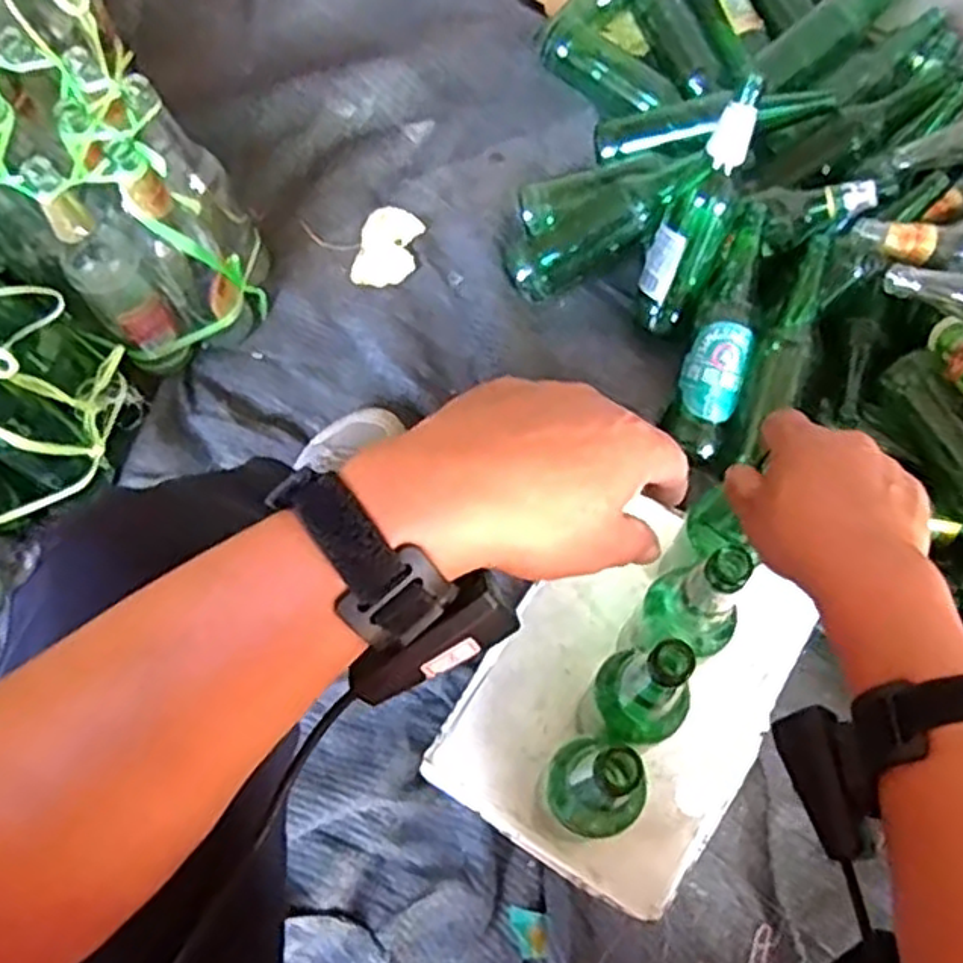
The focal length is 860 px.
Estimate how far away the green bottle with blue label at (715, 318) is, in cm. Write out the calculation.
Edge pixels: (765, 205), (686, 452)
True size ≈ 27.2 cm
Apparent size = √((765 − 686)² + (452 − 205)²) = 259 px
Depth = focal length × true size ÷ apparent size = 860 × 27.2 ÷ 259 = 90.3 cm
